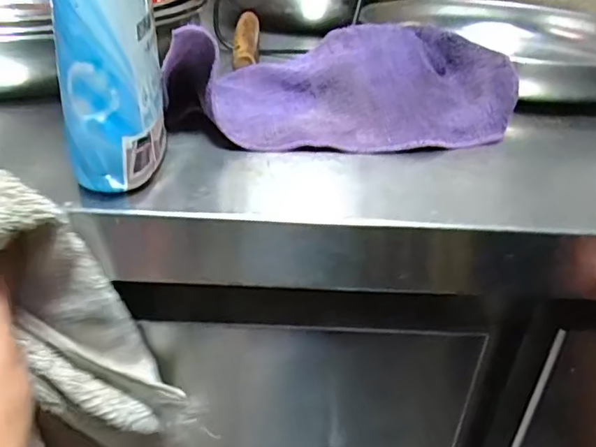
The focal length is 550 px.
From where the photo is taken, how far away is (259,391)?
586 mm

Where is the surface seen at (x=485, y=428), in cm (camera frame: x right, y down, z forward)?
(13.9, 15.1, 40.8)

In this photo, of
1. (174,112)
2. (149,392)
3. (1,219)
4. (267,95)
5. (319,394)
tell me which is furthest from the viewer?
(319,394)

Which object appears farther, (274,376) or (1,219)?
(274,376)

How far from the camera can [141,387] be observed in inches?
11.00

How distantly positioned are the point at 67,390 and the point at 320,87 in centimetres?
23.0

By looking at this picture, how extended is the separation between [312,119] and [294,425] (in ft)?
1.16

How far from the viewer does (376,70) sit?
0.35 meters

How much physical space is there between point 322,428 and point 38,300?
37.0 centimetres

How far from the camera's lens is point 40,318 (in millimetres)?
264

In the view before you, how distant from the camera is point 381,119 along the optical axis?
332 millimetres

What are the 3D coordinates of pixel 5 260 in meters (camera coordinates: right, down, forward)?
(-0.131, 0.016, 0.248)

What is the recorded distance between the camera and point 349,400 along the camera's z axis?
549 millimetres

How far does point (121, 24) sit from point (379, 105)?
162 millimetres

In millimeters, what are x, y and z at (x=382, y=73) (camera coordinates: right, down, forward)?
(53, -94, 345)

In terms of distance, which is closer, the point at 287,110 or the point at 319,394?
the point at 287,110

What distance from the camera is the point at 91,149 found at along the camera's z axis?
0.24 meters

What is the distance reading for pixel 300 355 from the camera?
580 mm

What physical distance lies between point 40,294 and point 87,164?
0.07 metres

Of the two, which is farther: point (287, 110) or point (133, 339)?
point (287, 110)

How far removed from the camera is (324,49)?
368 millimetres

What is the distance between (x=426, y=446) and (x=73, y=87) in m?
0.43

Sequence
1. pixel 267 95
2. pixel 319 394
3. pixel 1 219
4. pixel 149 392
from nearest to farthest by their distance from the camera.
pixel 1 219 < pixel 149 392 < pixel 267 95 < pixel 319 394
